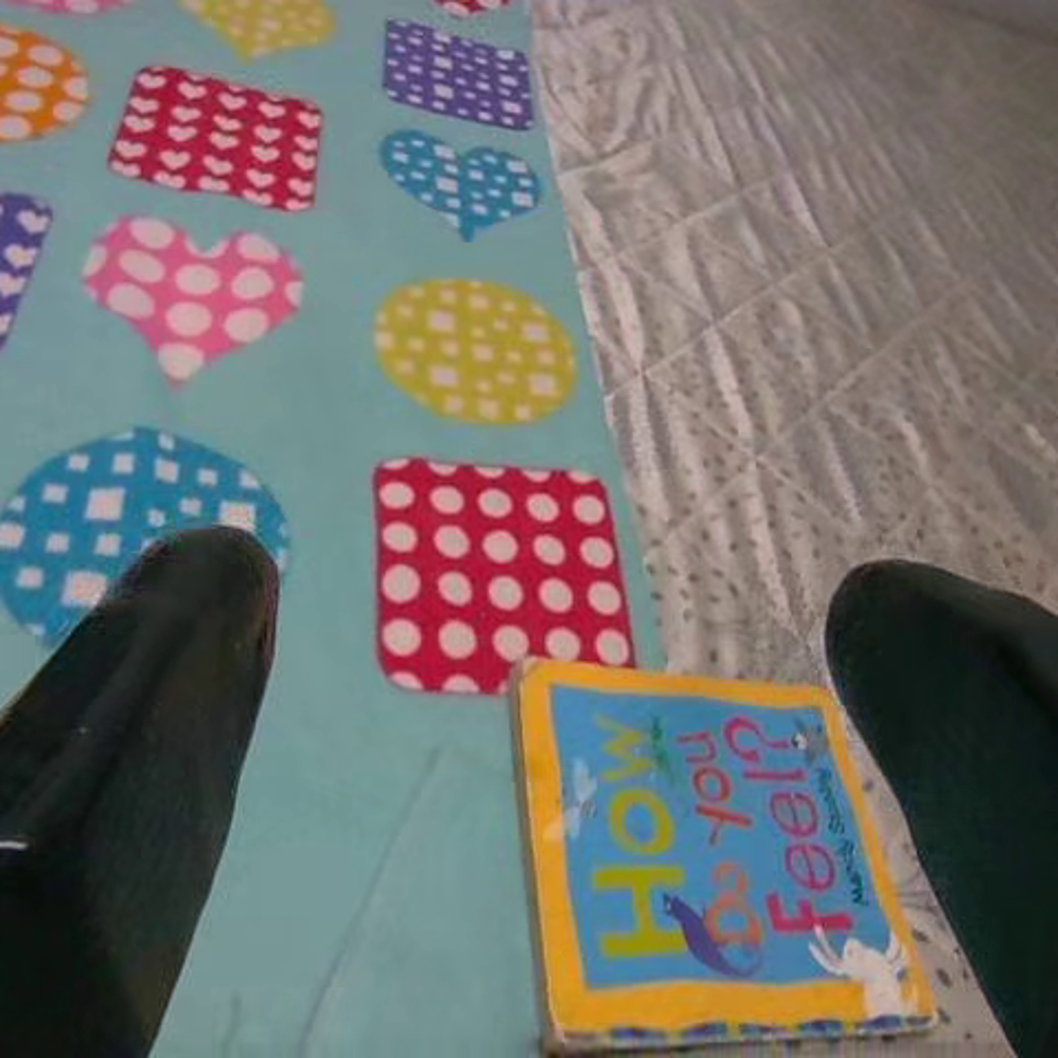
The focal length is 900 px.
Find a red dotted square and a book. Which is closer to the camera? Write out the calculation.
Red dotted square: pixel (497, 556), depth: about 48.7 cm
Book: pixel (717, 904), depth: about 39.8 cm
Depths: 39.8 < 48.7
Closer: book
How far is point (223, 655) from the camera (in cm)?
8.2
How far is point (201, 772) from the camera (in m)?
0.08
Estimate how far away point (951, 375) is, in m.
0.72
